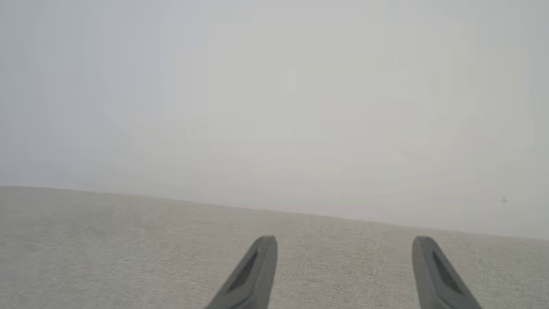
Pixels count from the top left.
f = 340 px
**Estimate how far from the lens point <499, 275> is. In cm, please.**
That's 26.6 centimetres.

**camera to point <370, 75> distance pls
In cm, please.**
It's roughly 48.4 centimetres from the lens.

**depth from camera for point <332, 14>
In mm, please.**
Close to 478 millimetres.

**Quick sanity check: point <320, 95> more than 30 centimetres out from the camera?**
yes

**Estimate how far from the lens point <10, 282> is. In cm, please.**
It's about 35.2 centimetres away.

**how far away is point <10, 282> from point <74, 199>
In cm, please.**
Around 20.6 centimetres.

